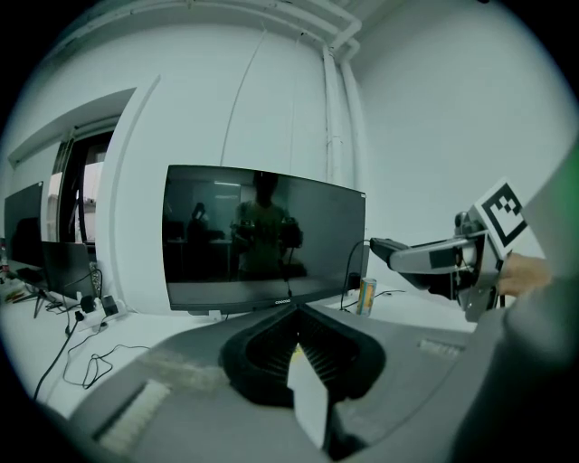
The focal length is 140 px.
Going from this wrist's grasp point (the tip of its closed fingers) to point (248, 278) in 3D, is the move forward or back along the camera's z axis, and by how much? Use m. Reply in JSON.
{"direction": "forward", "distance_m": 0.219}

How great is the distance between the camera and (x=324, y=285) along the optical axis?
0.415 meters

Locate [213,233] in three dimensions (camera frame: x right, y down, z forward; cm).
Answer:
(-18.5, 0.1, 29.2)

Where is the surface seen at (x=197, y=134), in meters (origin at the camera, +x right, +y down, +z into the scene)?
(-0.387, -0.407, 0.418)

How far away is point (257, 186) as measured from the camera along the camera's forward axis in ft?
1.055

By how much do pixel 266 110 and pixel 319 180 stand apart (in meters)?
0.439

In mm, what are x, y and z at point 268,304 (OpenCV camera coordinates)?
(-67, 197, 350)

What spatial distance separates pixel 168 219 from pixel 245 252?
7.92 inches

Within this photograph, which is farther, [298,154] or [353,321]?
[298,154]

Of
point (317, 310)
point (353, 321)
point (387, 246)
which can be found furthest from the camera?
point (387, 246)

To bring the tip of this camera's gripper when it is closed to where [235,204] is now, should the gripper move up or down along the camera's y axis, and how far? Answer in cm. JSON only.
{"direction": "up", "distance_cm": 12.2}

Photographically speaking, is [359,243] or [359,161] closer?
[359,243]

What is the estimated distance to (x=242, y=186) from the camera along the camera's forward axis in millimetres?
308

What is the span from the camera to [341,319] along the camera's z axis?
7.5 centimetres

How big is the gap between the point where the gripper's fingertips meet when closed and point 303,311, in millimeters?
16

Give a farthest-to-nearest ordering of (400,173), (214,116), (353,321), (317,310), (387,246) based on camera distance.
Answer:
(400,173) > (214,116) > (387,246) > (317,310) > (353,321)

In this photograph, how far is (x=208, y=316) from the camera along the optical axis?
1.217 feet

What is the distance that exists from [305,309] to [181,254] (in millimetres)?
318

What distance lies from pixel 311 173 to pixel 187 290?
0.668 m

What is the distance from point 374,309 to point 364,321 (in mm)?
557

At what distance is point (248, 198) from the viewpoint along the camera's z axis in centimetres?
31.6

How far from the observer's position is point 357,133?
0.676 metres

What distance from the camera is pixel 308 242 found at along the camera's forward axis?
1.259 ft

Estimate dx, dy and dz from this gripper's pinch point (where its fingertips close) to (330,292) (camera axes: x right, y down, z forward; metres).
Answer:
(0.121, 0.146, 0.318)

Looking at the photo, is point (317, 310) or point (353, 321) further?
point (317, 310)

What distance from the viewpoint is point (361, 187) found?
68.6 cm

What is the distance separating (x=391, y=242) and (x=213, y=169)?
0.380 meters
